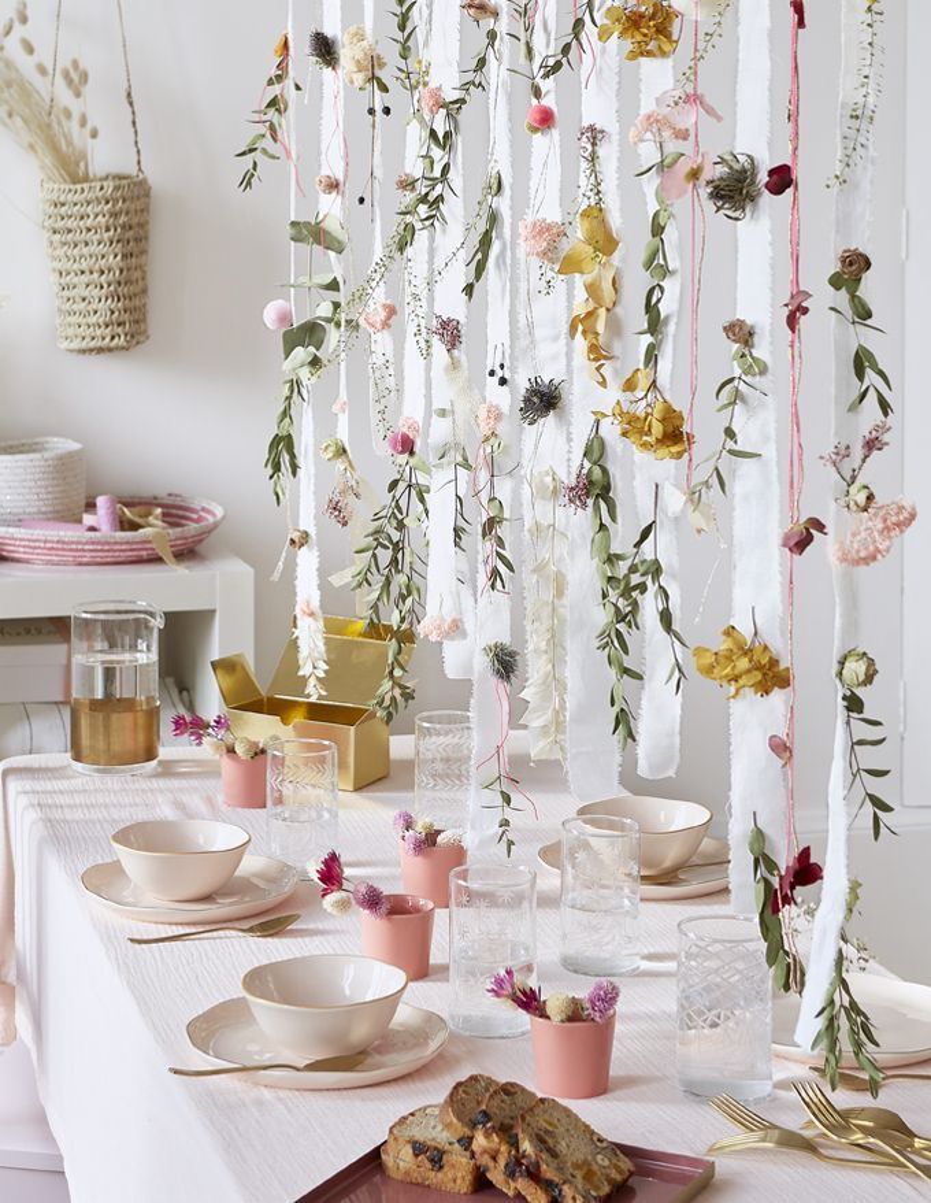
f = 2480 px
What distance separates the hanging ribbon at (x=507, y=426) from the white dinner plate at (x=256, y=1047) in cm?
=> Somewhere around 68 cm.
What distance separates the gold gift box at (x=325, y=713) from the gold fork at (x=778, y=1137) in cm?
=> Somewhere around 121 cm.
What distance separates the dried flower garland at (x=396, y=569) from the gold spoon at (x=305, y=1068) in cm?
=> Somewhere around 80 cm.
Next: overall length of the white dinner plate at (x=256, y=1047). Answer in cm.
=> About 20 cm.
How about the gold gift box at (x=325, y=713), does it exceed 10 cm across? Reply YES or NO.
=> YES
